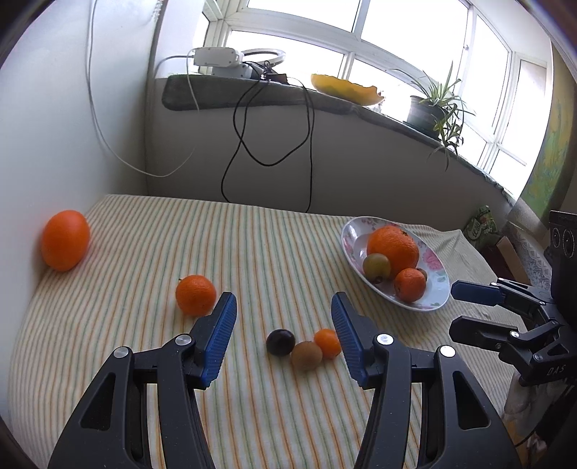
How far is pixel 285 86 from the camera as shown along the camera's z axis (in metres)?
0.393

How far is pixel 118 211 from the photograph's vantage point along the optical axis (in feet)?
0.854

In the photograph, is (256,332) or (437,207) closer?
(256,332)

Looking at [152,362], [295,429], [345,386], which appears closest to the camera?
[152,362]

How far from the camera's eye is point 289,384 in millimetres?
151

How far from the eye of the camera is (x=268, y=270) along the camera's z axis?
9.72 inches

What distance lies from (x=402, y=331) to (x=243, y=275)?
0.630 ft

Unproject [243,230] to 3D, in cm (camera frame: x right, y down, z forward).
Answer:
(-5.4, -1.3, 28.9)

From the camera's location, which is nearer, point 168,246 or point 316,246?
point 168,246

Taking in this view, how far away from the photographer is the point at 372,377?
0.199 ft

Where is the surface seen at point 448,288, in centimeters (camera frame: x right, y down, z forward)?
(22.6, 6.7, 23.9)

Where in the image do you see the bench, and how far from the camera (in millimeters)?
[252, 245], 269 millimeters

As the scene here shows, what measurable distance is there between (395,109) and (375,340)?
141.5 cm

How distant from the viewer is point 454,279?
314 mm

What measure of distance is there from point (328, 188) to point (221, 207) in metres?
0.330

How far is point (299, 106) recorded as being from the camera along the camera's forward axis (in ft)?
1.366

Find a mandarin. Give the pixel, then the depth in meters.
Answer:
(195, 294), 0.172 meters

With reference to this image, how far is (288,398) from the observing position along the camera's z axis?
14.1 centimetres

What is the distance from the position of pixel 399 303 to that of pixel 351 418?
4.88 inches
